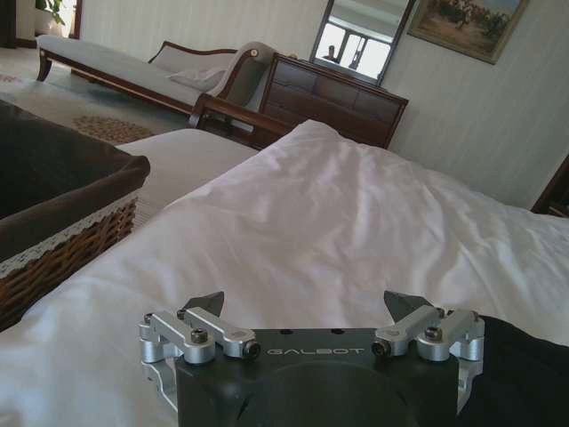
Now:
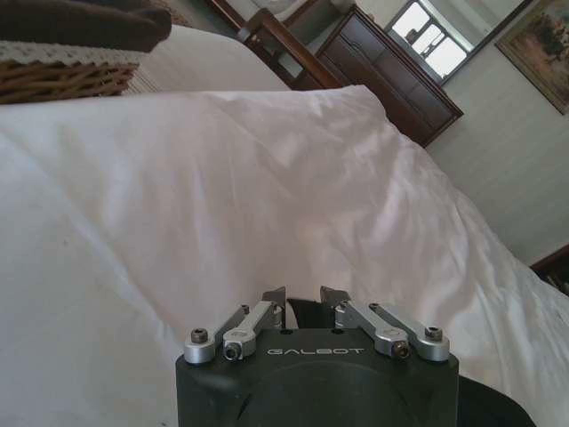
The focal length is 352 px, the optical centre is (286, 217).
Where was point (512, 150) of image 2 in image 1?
[466, 111]
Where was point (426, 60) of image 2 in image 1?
[358, 67]
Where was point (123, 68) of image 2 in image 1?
[128, 204]
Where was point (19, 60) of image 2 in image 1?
[75, 233]
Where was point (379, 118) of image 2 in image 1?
[332, 141]
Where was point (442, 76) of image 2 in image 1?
[375, 76]
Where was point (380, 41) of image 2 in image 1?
[310, 72]
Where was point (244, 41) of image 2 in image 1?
[197, 125]
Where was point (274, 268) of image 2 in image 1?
[280, 294]
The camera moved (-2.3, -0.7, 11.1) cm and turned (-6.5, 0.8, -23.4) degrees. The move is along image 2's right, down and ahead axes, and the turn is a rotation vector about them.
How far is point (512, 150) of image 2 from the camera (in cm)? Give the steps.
In image 1: (466, 111)
Lens distortion: small
Corrected for the turn = (466, 111) rotated by (6.5, -0.8, 23.4) degrees = (501, 150)
Shift in x = 501 - 512 = -11 px
Pixels from centre = 501 - 286 = 215 px
Depth = (focal length * move right - pixels from centre * move ahead) / shift = (352 * (-2.3) - 215 * 11.1) / (-11) = (-809.6 - 2386.5) / (-11) = -3196.1 / (-11) = 290.6 cm
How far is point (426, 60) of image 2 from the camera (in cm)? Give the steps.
In image 1: (358, 67)
Lens distortion: small
Corrected for the turn = (358, 67) rotated by (6.5, -0.8, 23.4) degrees = (421, 62)
Shift in x = 421 - 426 = -5 px, too small to triangulate
Estimated depth ~ 289.1 cm
